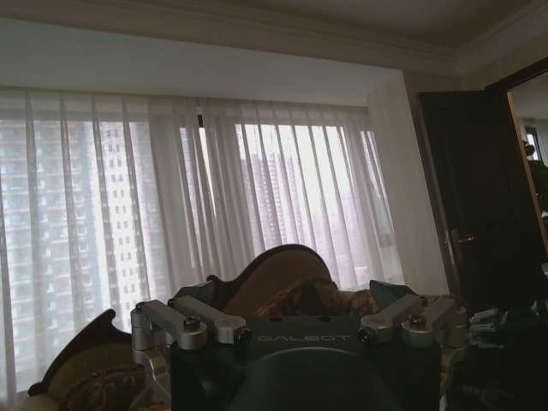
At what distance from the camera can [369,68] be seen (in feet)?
7.946

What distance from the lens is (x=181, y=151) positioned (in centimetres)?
259.3

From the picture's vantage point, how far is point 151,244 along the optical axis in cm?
236.9

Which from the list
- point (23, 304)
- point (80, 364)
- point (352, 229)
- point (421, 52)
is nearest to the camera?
point (80, 364)

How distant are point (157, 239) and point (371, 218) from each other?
2.023 m

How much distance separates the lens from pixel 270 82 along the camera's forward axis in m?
2.464

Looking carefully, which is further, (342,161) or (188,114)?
(342,161)

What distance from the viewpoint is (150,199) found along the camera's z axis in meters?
2.424

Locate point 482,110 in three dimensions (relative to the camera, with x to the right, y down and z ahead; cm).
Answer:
(154.3, -73.5, 250.6)

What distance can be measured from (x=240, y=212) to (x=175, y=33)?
138.5cm

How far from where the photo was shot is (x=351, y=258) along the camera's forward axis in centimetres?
312.7

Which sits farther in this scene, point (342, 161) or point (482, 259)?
point (342, 161)

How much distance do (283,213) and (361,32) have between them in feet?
4.870

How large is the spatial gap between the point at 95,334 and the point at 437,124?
97.53 inches

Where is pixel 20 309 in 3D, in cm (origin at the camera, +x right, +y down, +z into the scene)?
(-151.3, 59.4, 197.8)

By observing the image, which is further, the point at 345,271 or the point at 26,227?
the point at 345,271

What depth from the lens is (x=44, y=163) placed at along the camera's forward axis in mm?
2164

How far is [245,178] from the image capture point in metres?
2.818

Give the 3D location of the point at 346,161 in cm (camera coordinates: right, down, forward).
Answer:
(69.1, -47.0, 331.7)

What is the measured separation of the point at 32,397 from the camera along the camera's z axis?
1.469m

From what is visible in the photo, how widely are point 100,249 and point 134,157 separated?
0.687 metres

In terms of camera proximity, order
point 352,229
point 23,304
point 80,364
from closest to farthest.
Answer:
point 80,364
point 23,304
point 352,229

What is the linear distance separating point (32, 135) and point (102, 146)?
40.8cm
